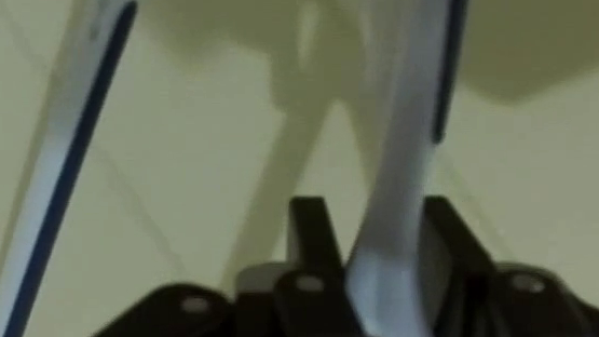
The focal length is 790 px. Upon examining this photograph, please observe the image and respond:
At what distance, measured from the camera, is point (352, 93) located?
0.21 meters

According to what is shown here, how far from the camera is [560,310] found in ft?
0.41

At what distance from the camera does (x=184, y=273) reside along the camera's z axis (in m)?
0.24

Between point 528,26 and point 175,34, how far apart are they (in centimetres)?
9.4

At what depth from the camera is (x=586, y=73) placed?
197mm

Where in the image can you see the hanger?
(414, 94)

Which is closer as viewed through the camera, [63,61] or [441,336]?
[441,336]

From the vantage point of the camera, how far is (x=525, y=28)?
19.9cm

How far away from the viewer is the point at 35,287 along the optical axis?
0.25 m

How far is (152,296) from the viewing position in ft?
0.40

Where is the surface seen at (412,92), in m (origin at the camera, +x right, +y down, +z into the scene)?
(0.029, -0.020, 0.206)

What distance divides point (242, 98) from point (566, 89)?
0.273 ft

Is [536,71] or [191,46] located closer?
[536,71]

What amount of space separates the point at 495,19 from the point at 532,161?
0.119 feet

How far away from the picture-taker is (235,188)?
0.743 ft

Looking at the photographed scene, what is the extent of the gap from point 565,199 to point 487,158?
0.069ft

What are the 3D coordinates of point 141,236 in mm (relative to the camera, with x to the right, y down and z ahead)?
(-48, 21, 237)

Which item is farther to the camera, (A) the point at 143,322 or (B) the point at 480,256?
(B) the point at 480,256
